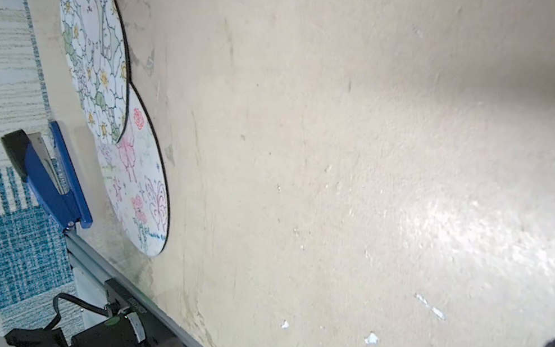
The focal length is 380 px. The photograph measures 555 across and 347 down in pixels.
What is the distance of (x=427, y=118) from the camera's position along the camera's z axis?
148 mm

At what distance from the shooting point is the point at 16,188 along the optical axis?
2.370 feet

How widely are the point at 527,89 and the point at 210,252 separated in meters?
0.28

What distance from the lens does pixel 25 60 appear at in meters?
0.69

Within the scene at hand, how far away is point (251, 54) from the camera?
0.767 ft

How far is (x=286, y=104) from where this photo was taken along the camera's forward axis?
0.717ft

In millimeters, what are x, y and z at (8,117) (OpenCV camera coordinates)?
(-401, -84, 696)

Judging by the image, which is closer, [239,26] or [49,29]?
[239,26]

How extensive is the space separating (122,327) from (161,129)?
10.38 inches

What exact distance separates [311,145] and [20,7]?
65.2 cm

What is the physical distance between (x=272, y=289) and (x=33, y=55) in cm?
61.4

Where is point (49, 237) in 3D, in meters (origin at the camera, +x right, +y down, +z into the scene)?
(-0.374, 0.099, 0.765)

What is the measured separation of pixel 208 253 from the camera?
1.120 feet

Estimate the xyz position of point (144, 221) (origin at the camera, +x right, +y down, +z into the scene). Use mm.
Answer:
(-129, 44, 435)

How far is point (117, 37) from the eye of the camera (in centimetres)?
37.9

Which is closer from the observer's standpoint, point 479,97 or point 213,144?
point 479,97

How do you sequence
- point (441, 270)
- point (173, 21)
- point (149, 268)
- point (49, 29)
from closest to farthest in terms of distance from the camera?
point (441, 270)
point (173, 21)
point (149, 268)
point (49, 29)

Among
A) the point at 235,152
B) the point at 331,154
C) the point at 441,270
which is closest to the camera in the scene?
the point at 441,270

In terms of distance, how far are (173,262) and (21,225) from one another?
451 mm

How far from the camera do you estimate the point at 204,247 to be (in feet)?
1.13

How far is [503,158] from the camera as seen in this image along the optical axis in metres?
0.13

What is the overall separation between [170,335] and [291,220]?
0.913 ft

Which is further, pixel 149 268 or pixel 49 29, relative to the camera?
pixel 49 29
